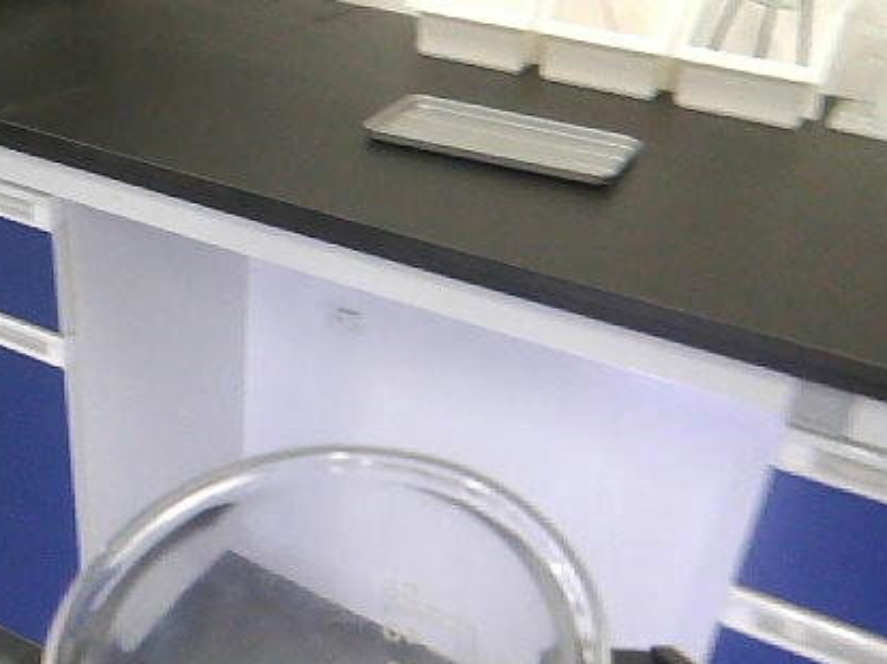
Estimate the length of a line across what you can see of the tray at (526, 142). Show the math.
True span ≈ 25.1 cm
Endpoints: (377, 113), (629, 163)
Span in pixels = √((629 − 377)² + (163 − 113)²) = 257 px
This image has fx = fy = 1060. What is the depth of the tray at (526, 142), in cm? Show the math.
Depth = focal length × true span / span in pixels = 1060 × 25.1 / 257 = 103.5 cm
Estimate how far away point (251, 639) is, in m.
0.125
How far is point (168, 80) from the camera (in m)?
1.136
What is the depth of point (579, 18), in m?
1.288
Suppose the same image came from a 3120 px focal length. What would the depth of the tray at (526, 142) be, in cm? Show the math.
Depth = focal length × true span / span in pixels = 3120 × 25.1 / 257 = 304.7 cm
